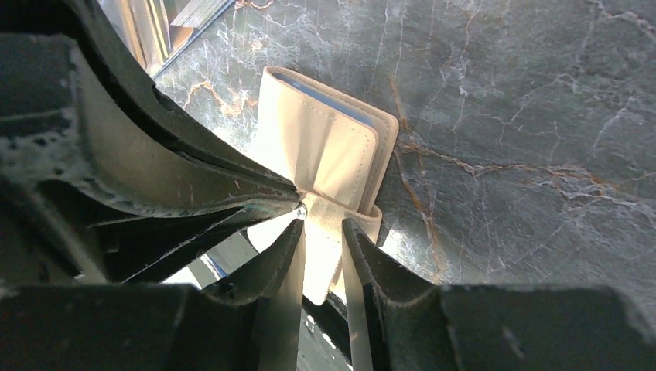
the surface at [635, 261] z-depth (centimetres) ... 9.1
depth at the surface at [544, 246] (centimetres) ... 10.7
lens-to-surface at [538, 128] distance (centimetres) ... 10.0
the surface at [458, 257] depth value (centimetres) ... 13.0
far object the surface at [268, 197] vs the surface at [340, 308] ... surface at [340, 308]
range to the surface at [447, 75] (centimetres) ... 11.5
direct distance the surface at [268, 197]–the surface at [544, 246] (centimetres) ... 9.6
